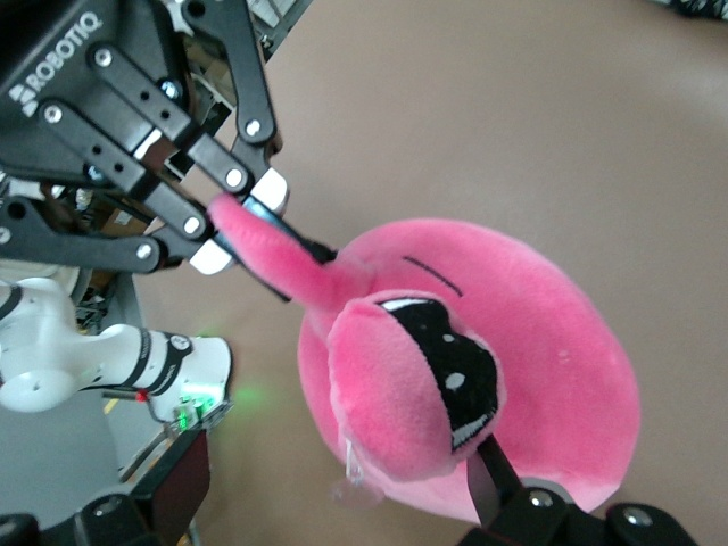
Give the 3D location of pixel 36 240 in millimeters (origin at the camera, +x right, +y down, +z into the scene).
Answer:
(-130, -13, 172)

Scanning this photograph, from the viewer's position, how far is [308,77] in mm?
1104

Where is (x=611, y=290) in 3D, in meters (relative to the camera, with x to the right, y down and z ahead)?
(0.307, 0.020, 0.550)

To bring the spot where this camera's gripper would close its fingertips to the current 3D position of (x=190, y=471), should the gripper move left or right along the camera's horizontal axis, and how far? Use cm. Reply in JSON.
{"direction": "left", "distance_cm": 4.3}

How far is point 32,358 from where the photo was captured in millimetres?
619

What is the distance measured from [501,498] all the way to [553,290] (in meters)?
0.09

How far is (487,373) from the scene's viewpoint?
0.429 ft

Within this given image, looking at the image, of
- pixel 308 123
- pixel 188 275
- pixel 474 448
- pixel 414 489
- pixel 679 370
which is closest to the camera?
pixel 474 448

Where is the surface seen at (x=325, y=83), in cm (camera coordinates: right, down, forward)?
(-9.8, -45.9, 105.3)

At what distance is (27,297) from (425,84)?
0.77m

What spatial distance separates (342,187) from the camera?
902 millimetres

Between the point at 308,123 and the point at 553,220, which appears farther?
the point at 308,123

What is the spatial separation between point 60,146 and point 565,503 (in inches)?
7.61

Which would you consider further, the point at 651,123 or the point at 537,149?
the point at 537,149

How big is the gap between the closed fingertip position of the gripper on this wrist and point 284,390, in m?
0.69

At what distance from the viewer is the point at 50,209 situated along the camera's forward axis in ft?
0.57

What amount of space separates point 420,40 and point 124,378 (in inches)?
34.08

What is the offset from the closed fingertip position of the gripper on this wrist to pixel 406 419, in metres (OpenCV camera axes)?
(0.022, -0.020, -0.043)

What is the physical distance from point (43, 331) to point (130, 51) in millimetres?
644

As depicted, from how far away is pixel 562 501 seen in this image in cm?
10.3

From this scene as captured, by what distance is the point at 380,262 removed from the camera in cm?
19.6

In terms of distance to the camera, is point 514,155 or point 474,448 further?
point 514,155

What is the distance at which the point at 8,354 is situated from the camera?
0.60m

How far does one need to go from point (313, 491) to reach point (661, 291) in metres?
0.59

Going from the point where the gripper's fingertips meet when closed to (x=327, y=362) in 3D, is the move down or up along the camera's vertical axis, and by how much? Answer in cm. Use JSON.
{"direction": "up", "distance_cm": 2.2}

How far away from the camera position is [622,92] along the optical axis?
2.033ft

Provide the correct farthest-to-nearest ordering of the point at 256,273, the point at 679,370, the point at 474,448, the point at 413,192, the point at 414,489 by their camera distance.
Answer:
the point at 413,192, the point at 679,370, the point at 414,489, the point at 256,273, the point at 474,448
